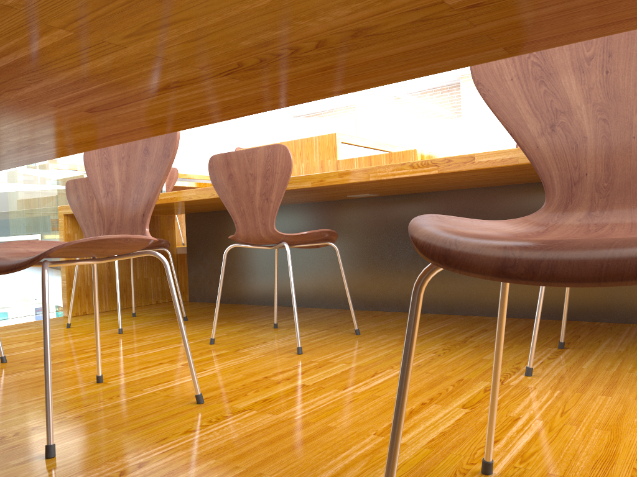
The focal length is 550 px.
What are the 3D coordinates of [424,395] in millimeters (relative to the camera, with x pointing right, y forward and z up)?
(247, 1282, -365)

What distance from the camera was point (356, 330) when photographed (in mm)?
2078

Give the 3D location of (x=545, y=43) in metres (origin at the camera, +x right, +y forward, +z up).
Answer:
(0.22, 0.53, 0.19)

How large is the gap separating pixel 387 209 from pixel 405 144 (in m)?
5.10

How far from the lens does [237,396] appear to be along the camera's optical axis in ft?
4.40

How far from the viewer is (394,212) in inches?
103

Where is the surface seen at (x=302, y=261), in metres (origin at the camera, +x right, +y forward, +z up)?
(-0.09, 2.95, -0.12)

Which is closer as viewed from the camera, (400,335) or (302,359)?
(302,359)

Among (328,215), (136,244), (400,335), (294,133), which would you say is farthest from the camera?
(294,133)

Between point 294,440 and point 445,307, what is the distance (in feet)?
5.15

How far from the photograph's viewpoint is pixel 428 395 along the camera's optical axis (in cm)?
128

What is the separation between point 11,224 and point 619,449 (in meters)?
2.81

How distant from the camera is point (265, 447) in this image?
1008 millimetres

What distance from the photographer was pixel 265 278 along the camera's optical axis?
3.10 meters

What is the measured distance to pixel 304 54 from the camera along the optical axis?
0.53 metres

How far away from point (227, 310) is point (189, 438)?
6.22 feet

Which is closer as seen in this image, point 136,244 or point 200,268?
point 136,244

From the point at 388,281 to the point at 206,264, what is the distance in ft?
4.14

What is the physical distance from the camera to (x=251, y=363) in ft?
5.56

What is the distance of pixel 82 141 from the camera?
0.92 metres

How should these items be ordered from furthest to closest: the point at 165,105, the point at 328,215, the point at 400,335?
the point at 328,215
the point at 400,335
the point at 165,105

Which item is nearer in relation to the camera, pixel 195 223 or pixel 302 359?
pixel 302 359

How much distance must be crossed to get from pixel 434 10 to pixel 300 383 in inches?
45.4
